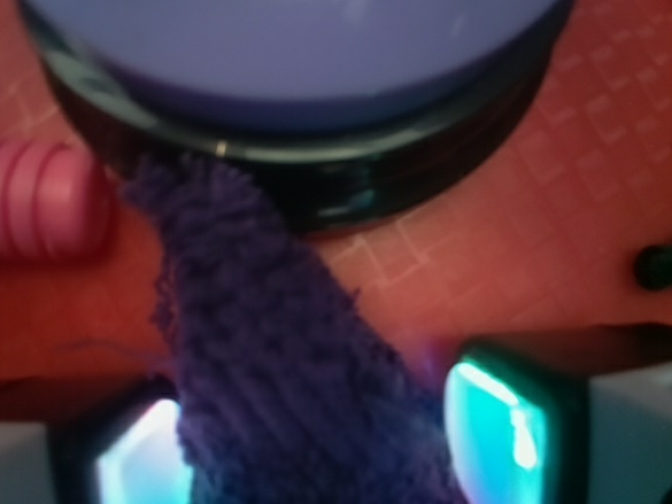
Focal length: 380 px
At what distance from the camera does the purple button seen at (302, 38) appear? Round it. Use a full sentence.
The purple button seen at (302, 38) sits 4cm from the camera.

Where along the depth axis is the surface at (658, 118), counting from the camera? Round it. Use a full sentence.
The surface at (658, 118) sits 7cm from the camera.

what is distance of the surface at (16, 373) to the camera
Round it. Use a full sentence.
Relative to the camera, the surface at (16, 373) sits at a depth of 6cm.

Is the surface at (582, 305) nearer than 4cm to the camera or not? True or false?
False.

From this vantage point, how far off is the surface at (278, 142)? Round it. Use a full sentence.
The camera is separated from the surface at (278, 142) by 4cm.

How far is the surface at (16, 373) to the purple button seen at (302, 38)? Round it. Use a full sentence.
Between the surface at (16, 373) and the purple button seen at (302, 38), the distance is 7cm.

